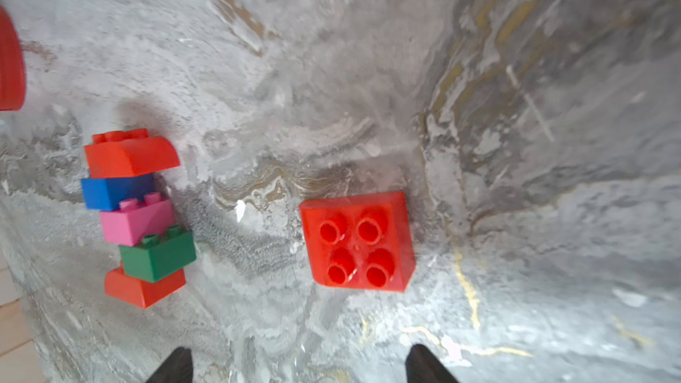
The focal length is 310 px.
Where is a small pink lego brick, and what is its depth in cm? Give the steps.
Location: (140, 220)
Opposite edges: (131, 199), (142, 237)
Apparent span = sqrt((142 - 131)**2 + (237 - 199)**2) = 40 px
Real span ~ 2.3 cm
Depth = focal length * real span / apparent span = 310 * 2.3 / 40 = 17.8 cm
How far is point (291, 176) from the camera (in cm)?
15.2
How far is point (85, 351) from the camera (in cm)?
35.2
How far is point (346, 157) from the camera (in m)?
0.135
